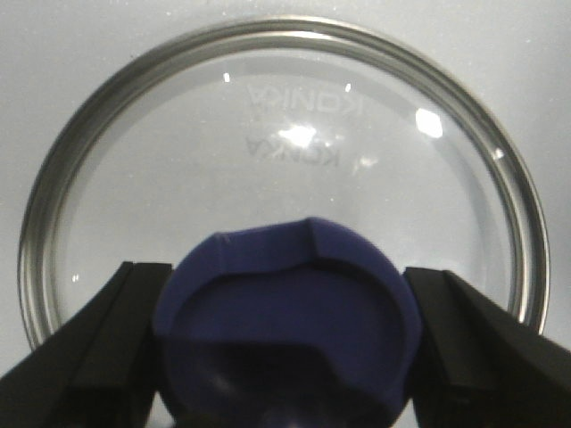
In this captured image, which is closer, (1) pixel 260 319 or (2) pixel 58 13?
(1) pixel 260 319

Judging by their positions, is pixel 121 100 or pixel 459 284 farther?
pixel 121 100

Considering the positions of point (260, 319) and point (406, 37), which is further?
point (406, 37)

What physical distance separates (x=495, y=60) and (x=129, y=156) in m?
0.13

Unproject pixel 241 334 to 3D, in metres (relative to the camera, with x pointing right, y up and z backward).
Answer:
(-0.008, -0.026, -0.081)

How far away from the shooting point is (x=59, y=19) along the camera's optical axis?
5.86 inches

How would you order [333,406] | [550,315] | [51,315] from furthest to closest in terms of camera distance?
[550,315], [51,315], [333,406]

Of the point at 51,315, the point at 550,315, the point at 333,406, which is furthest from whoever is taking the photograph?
the point at 550,315

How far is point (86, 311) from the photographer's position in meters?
0.09

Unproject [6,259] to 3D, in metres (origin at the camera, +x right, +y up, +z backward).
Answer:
(-0.099, -0.023, -0.156)

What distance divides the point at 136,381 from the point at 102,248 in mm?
90

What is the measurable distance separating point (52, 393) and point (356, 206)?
0.374 ft

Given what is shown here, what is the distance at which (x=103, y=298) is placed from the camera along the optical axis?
0.09 metres

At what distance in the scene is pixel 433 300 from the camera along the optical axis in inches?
3.74

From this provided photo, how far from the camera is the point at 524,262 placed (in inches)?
6.20

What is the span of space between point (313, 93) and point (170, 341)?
0.335 ft

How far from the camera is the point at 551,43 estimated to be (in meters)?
0.16

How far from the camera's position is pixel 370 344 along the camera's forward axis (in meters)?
0.08

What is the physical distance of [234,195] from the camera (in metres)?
0.16

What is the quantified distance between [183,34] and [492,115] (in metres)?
0.11

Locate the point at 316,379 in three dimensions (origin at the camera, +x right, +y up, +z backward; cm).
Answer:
(0.5, -3.4, -8.1)

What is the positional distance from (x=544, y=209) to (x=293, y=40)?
0.365 feet

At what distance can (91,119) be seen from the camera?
0.15m
